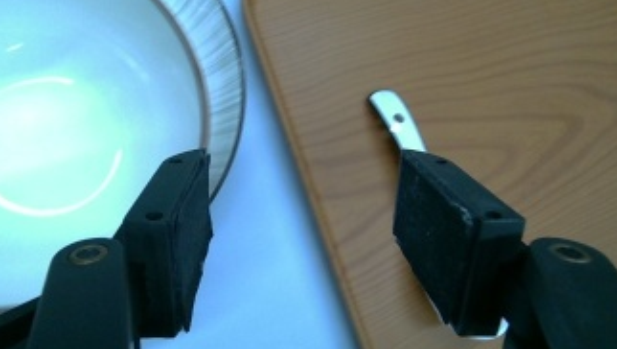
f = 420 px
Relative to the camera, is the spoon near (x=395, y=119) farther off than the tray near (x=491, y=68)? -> no
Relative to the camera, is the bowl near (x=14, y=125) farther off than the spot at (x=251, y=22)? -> no
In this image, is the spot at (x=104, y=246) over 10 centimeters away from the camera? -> no
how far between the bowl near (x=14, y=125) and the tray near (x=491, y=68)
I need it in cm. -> around 26.1 centimeters
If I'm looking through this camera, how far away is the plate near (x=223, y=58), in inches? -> around 7.5 inches
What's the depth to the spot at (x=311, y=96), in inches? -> around 8.6 inches
